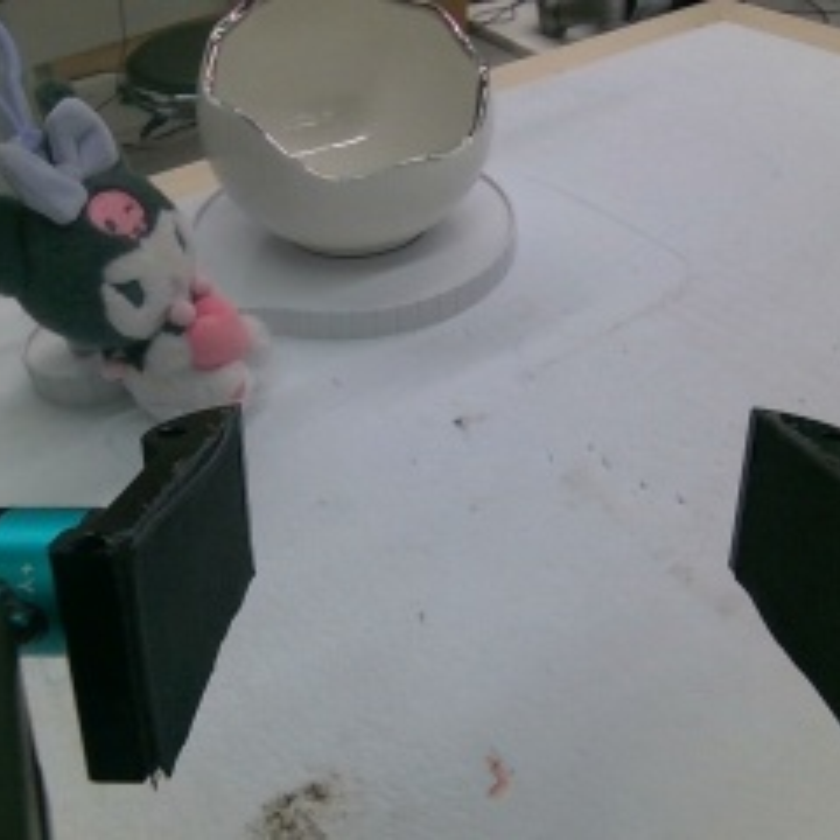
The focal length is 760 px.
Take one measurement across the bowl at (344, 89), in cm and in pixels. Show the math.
True size: about 12.5 cm
Edge pixels: (201, 127), (488, 127)
Size in pixels = 488 - 201 = 287 px
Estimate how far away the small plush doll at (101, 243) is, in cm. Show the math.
True size: about 6.0 cm
Edge pixels: (42, 324), (146, 184)
Size in pixels = sqrt((146 - 42)^2 + (324 - 184)^2) = 174 px
Distance = focal length * true size / size in pixels = 760 * 6.0 / 174 = 26.2 cm
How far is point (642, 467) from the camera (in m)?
0.29
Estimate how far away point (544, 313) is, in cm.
35.5
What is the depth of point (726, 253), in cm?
38.8
